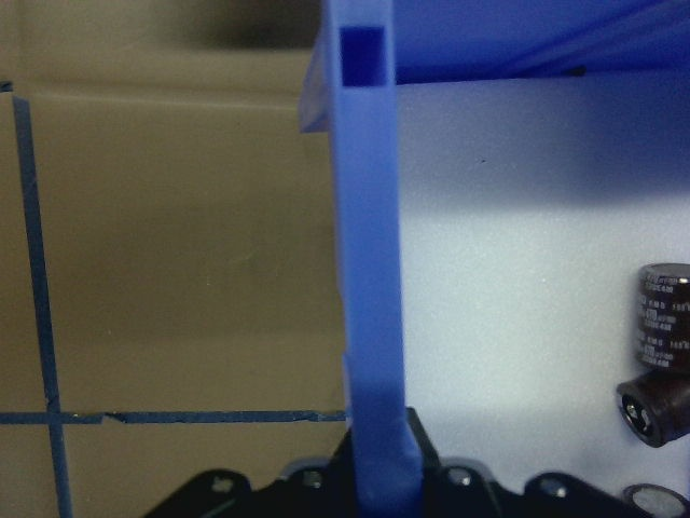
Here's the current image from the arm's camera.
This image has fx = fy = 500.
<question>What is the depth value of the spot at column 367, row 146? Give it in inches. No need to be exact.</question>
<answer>4 inches</answer>
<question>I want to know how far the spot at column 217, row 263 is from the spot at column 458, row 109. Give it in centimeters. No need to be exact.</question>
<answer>21 centimeters</answer>
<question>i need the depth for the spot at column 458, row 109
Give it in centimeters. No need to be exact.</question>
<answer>22 centimeters</answer>
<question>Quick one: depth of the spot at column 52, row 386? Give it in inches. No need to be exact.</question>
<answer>15 inches</answer>
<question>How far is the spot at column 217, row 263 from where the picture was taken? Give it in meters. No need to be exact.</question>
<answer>0.36 meters</answer>
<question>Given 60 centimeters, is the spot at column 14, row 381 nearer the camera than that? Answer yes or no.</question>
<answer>yes</answer>
